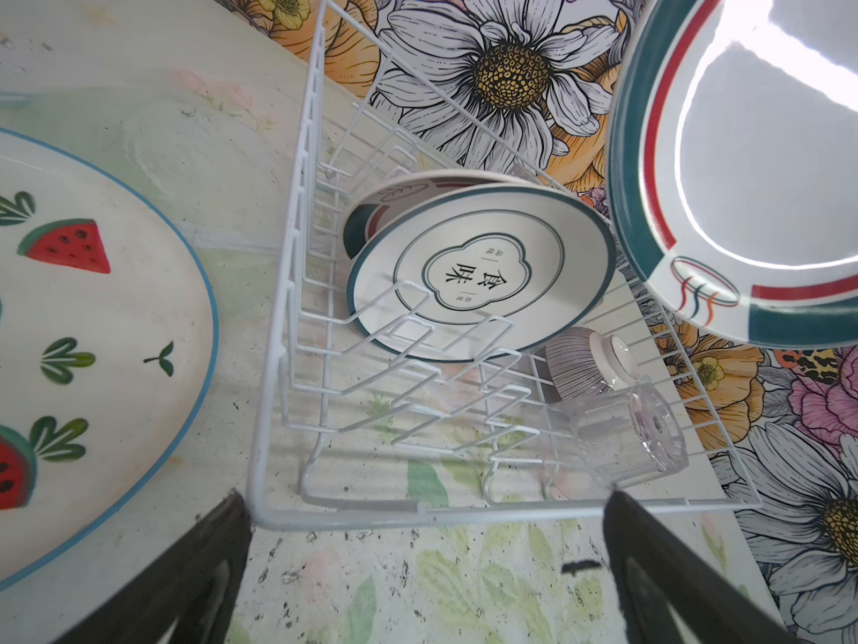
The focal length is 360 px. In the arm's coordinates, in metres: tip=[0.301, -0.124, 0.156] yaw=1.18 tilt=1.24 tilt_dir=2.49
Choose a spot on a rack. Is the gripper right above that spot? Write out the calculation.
Rack: pixel (347, 466)
Going straight down, the gripper lands at: (257, 574)
Gap right in the image ≈ 0.040 m
Gap up in the image ≈ 0.057 m
Image right, in the arm's axes = (cos(yaw), sin(yaw)) = (cos(1.18), sin(1.18)) = (0.381, 0.925)
Image up, in the arm's axes = (-sin(yaw), cos(yaw)) = (-0.925, 0.381)
Move = gap right × image right + gap up × image up = 0.040 × (0.381, 0.925) + 0.057 × (-0.925, 0.381) = (-0.037, 0.059) m
Target = tip + move = (0.301, -0.124) + (-0.037, 0.059) = (0.264, -0.065) m
Length of the move = √((-0.037)² + 0.059²) = 0.070 m
Lined up (within 0.02 m)? 0.070 ≥ 0.02, so no
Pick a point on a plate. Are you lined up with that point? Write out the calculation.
Plate: pixel (72, 309)
Going straight down, the gripper lands at: (257, 574)
Gap right in the image ≈ -0.120 m
Gap up in the image ≈ 0.093 m
Image right, in the arm's axes = (cos(yaw), sin(yaw)) = (cos(1.18), sin(1.18)) = (0.381, 0.925)
Image up, in the arm's axes = (-sin(yaw), cos(yaw)) = (-0.925, 0.381)
Move = gap right × image right + gap up × image up = -0.120 × (0.381, 0.925) + 0.093 × (-0.925, 0.381) = (-0.132, -0.076) m
Target = tip + move = (0.301, -0.124) + (-0.132, -0.076) = (0.169, -0.200) m
Length of the move = √((-0.132)² + (-0.076)²) = 0.152 m
Lined up (within 0.02 m)? 0.152 ≥ 0.02, so no
